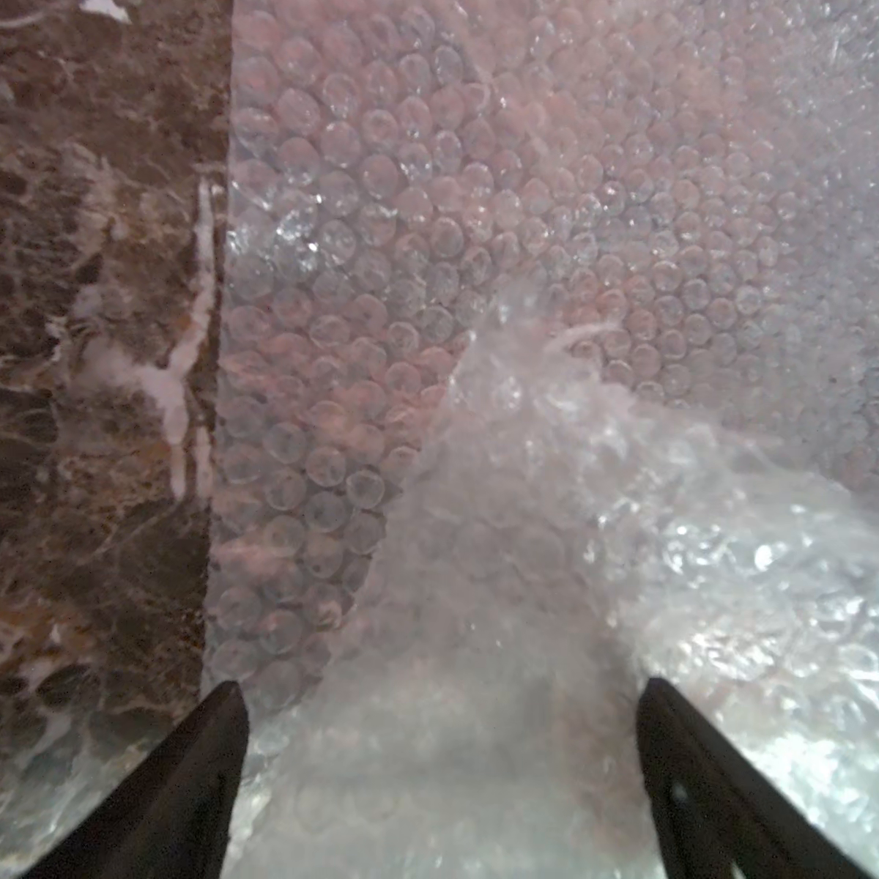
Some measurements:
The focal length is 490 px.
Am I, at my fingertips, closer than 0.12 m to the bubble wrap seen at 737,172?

Nope

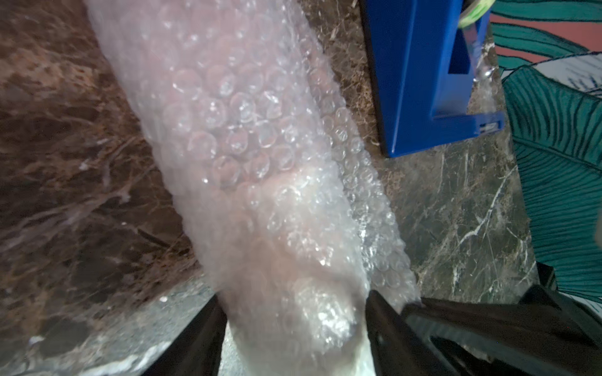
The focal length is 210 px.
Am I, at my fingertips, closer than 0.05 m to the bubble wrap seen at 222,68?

Nope

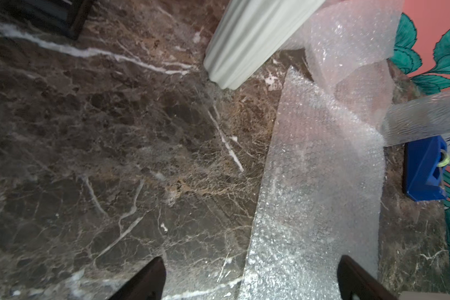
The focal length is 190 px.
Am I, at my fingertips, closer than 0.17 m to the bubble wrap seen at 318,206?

Nope

